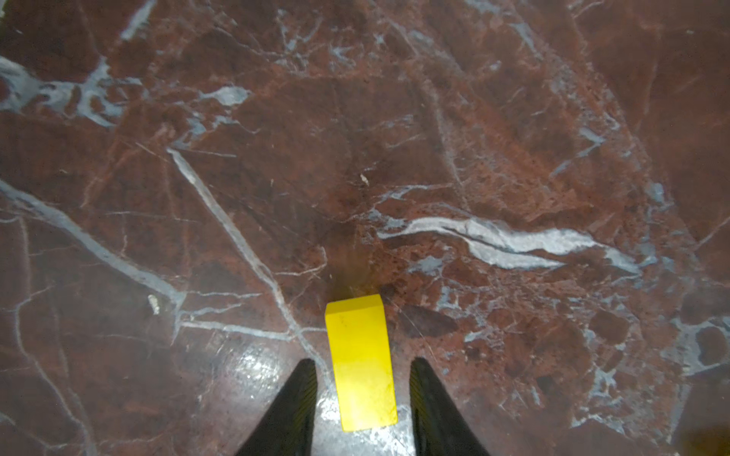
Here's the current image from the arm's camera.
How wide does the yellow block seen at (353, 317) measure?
2.4 cm
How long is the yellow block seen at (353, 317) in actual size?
5.2 cm
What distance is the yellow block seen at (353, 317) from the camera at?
10.4 cm
